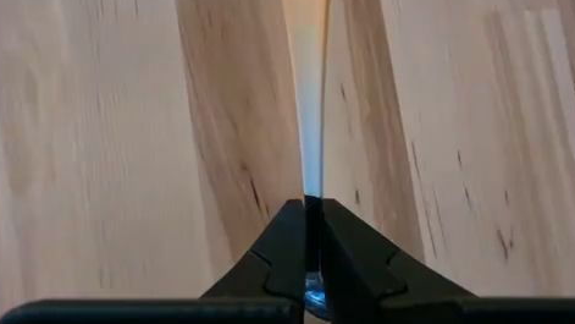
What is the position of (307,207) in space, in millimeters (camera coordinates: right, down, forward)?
(5, 11, 100)

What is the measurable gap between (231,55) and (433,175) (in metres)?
0.099

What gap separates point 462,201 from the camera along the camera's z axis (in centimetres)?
17.2

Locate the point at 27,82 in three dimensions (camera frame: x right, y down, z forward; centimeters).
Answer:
(-10.0, -3.1, 14.8)

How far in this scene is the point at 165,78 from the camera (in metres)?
0.156

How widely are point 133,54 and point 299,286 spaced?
0.421 ft

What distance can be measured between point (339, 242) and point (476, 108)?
0.417 ft

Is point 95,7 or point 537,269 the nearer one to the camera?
point 95,7

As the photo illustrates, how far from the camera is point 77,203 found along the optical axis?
0.148m

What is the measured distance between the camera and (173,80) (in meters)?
0.156

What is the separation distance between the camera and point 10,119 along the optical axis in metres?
0.146

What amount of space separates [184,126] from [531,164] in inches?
5.98

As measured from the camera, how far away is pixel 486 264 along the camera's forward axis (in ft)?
0.564

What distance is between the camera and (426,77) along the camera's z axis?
0.566ft

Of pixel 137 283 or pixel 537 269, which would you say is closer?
pixel 137 283

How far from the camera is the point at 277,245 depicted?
0.251 feet

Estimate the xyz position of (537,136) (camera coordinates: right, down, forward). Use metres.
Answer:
(0.113, -0.012, 0.179)

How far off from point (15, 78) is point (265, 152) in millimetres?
100

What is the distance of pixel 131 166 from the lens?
0.499 ft

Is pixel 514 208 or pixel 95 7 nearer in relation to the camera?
pixel 95 7

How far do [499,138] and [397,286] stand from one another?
141mm
